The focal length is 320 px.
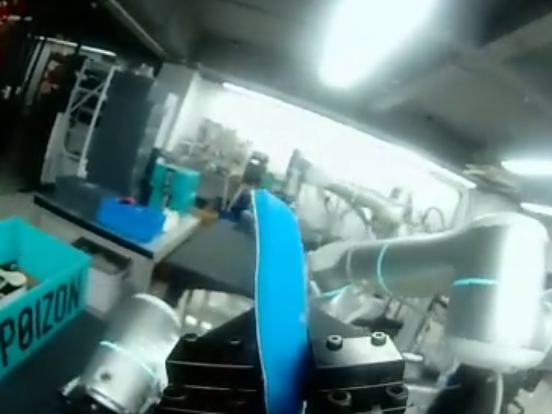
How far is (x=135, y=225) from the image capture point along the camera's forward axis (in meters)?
1.457

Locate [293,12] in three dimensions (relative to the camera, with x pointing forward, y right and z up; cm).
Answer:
(340.9, 20.3, 237.1)

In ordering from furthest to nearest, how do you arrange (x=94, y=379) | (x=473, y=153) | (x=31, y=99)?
(x=473, y=153)
(x=31, y=99)
(x=94, y=379)

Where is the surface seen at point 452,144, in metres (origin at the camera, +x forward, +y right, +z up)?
(5.180, 3.245, 1.118)

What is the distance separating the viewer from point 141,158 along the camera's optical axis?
1.799m

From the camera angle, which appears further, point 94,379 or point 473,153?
point 473,153

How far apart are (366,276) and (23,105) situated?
17.355 feet

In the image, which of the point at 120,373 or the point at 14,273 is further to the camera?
the point at 14,273

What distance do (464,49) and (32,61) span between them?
19.285 ft

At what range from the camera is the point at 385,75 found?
403.9cm

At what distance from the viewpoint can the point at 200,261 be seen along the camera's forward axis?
1.469m

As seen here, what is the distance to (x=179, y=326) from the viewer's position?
48.4 cm

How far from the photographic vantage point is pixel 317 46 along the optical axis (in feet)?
13.221

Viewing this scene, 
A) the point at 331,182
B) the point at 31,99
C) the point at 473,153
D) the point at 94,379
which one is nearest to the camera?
the point at 94,379

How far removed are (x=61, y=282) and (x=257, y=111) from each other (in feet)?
17.205

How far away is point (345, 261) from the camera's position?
57.8 centimetres

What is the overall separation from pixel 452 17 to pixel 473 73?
1043 millimetres

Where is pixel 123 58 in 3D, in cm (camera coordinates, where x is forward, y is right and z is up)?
(487.5, -278.0, 265.0)

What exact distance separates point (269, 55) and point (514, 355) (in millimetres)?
5468

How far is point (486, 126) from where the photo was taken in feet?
13.538

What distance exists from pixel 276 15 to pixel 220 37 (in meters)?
1.686

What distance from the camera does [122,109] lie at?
65.99 inches

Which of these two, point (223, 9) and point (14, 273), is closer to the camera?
point (14, 273)
